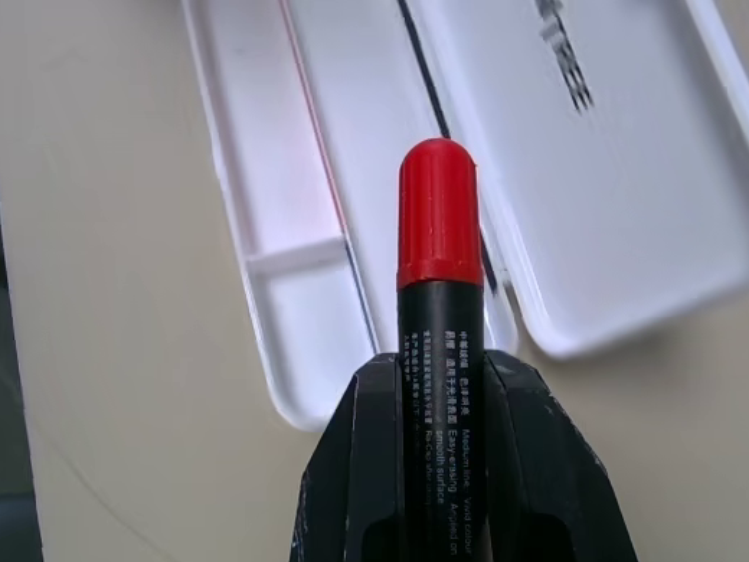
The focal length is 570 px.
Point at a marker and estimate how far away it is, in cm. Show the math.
Location: (441, 274)
Edge pixels: (403, 371), (482, 370)
Size in pixels = √((482 - 403)² + (371 - 370)²) = 79 px
Actual size ≈ 1.6 cm
Distance from the camera = focal length · actual size / size in pixels = 570 · 1.6 / 79 = 11.5 cm
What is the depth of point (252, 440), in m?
0.190
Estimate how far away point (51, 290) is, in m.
0.193
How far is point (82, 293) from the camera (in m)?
0.195
